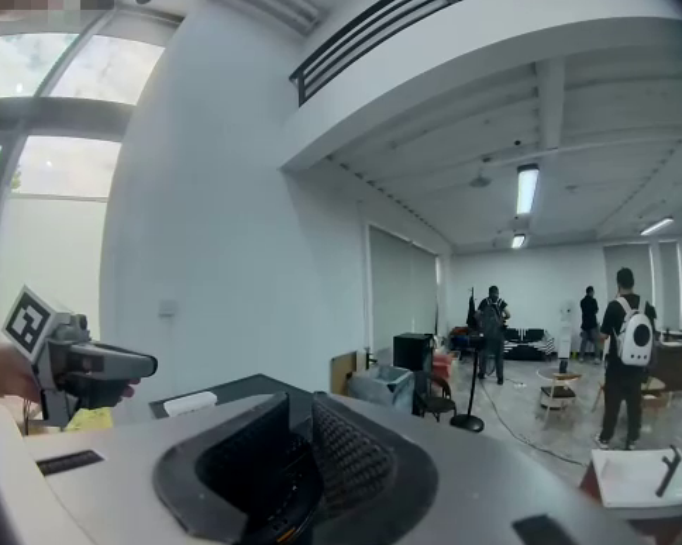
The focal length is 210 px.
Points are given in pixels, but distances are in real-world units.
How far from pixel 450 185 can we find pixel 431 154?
2.655ft

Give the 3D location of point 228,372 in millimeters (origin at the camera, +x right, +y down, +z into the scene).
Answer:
(-723, 671, 1176)

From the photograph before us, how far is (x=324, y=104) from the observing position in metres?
1.325

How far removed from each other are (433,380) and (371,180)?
2587mm

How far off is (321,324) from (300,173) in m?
1.418

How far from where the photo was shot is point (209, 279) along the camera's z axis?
114.5cm

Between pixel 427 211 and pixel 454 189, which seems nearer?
pixel 454 189

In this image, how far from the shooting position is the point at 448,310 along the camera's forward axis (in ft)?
19.057

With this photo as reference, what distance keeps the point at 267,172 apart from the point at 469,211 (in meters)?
3.415

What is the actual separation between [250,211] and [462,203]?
318.6 centimetres

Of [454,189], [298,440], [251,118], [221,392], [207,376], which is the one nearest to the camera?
[298,440]

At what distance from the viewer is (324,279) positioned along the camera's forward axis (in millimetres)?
1972

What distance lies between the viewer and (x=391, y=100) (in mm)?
1085

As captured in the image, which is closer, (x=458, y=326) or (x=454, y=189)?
(x=454, y=189)

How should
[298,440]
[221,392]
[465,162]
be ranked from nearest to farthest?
[298,440], [221,392], [465,162]

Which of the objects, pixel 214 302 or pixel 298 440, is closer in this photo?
pixel 298 440

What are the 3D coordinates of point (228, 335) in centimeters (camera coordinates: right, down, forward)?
(-72.1, 41.8, 120.9)

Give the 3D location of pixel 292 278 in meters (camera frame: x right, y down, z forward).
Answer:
(-0.390, 0.045, 1.668)

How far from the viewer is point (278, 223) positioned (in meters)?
1.603

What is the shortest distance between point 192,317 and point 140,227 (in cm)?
61.9

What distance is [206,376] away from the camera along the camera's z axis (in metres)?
1.054

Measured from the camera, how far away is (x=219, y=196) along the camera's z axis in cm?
122.8

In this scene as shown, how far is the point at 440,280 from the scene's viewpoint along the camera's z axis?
5.747m
